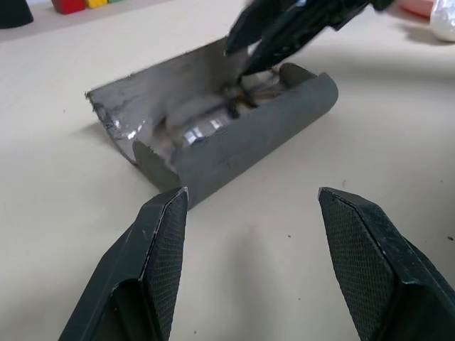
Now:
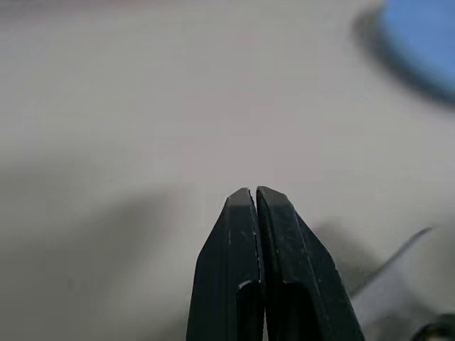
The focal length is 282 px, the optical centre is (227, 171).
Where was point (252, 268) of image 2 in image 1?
on the gripper
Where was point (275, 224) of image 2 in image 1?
on the gripper
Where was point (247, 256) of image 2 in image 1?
on the gripper
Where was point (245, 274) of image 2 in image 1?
on the gripper
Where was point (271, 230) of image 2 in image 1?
on the gripper
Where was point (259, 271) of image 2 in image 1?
on the gripper
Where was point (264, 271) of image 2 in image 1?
on the gripper
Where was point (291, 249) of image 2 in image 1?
on the gripper
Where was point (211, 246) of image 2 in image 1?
on the gripper
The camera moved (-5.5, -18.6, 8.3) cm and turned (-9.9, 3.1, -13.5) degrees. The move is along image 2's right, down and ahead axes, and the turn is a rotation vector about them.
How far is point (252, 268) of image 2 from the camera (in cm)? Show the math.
Match in image 1: it moves with the camera, so can't triangulate
Depth by eye ≈ 6.1 cm
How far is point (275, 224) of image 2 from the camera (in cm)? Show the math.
Match in image 1: it moves with the camera, so can't triangulate
Depth by eye ≈ 7.1 cm
